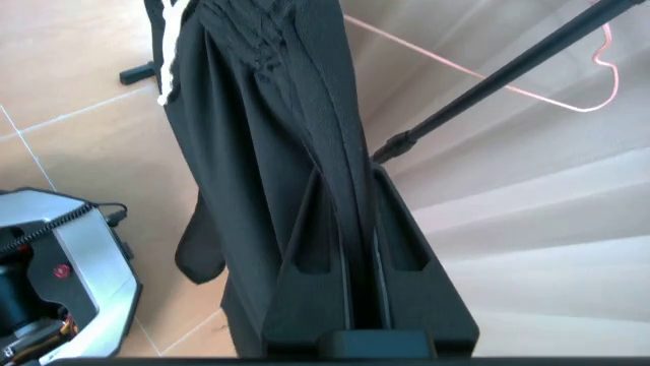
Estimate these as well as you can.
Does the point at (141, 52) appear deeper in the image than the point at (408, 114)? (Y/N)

Y

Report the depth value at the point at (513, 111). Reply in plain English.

It's 0.663 m away.

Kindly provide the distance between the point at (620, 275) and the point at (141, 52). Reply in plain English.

approx 1.586 m

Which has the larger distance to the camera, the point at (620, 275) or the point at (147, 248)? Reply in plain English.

It would be the point at (147, 248).

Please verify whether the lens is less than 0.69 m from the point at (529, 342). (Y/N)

N

